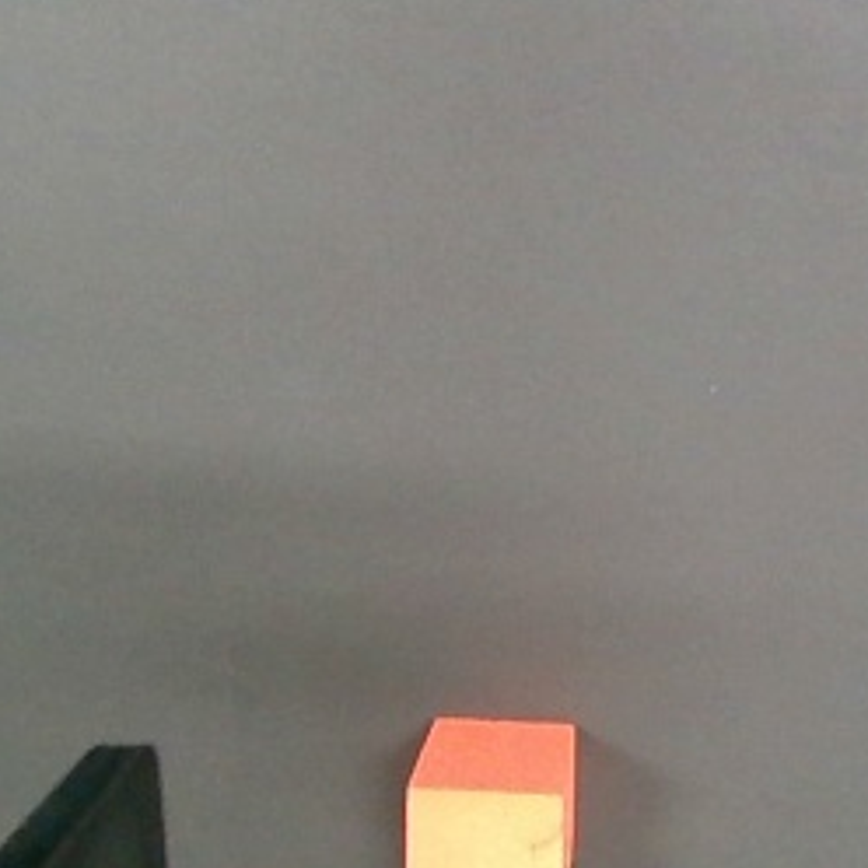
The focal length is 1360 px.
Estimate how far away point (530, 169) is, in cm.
54.1
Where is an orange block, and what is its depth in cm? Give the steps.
Location: (491, 782)
Endpoints: (406, 827), (570, 833)
Span in pixels = √((570 − 406)² + (833 − 827)²) = 164 px
True span ≈ 6.3 cm
Depth = focal length × true span / span in pixels = 1360 × 6.3 / 164 = 52.2 cm
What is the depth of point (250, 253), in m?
0.55
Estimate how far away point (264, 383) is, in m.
0.56
